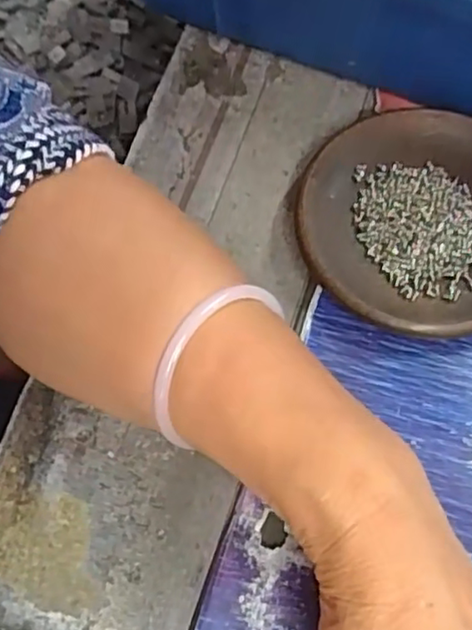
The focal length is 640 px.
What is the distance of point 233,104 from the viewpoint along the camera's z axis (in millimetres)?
342

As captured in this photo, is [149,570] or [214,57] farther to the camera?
[214,57]

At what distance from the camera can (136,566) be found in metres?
0.241

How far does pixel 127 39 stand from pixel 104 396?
1.232 feet

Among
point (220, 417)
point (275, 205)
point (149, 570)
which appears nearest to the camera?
point (220, 417)

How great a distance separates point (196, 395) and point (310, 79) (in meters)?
0.207

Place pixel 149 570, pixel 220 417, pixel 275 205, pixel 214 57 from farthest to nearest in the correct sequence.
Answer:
1. pixel 214 57
2. pixel 275 205
3. pixel 149 570
4. pixel 220 417

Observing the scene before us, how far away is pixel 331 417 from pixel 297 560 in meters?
0.072

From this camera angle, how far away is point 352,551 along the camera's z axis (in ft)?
0.580

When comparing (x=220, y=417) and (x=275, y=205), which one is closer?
(x=220, y=417)

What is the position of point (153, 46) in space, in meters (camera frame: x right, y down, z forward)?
(-0.062, -0.205, 0.544)

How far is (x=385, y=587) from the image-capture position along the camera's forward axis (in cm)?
17.0

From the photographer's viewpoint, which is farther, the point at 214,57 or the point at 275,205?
the point at 214,57

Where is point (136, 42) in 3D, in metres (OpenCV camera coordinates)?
(-0.074, -0.205, 0.541)

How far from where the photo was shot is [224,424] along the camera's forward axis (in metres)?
0.203

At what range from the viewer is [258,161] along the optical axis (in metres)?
0.326

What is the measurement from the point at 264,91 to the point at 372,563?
25.2cm

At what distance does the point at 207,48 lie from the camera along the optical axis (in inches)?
14.22

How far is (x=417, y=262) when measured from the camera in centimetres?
28.3

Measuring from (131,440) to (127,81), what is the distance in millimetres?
325

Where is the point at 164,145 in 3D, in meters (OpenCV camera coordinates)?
(-0.034, -0.080, 0.332)

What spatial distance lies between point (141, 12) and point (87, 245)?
38.1 cm

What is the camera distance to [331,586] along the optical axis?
18.0 centimetres
